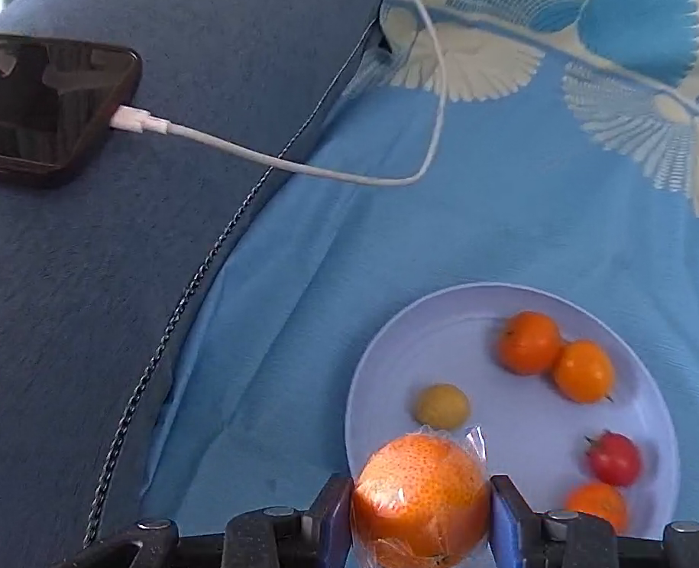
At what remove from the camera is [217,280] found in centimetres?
33.0

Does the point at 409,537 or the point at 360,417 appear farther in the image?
the point at 360,417

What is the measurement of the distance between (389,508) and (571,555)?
5.2 centimetres

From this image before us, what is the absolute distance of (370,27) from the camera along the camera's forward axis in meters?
0.464

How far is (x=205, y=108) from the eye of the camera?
0.264 meters

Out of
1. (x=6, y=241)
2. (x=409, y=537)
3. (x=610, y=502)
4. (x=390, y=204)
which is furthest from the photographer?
(x=390, y=204)

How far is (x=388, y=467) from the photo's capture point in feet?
0.429

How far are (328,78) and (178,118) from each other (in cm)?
17.5

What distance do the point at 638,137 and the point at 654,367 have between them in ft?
0.779

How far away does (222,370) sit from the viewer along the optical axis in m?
0.308

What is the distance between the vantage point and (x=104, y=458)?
0.232 meters

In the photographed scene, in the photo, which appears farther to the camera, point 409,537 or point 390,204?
point 390,204

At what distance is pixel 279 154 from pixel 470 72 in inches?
9.55

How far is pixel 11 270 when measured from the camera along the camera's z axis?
180 mm

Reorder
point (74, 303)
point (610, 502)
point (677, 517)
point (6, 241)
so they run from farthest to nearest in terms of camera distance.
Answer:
point (677, 517)
point (610, 502)
point (74, 303)
point (6, 241)

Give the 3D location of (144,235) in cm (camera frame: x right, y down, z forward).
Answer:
(-8.9, -2.2, 23.5)

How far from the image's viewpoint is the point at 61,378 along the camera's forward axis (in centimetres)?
19.6

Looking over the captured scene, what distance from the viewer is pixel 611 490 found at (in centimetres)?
25.7

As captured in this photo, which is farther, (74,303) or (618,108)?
(618,108)

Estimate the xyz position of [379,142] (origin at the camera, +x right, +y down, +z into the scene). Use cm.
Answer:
(2.1, -10.8, 42.4)

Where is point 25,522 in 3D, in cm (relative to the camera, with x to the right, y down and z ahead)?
(-12.5, 8.4, 17.5)

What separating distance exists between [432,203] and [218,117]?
176mm

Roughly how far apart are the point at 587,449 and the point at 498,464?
0.182 feet
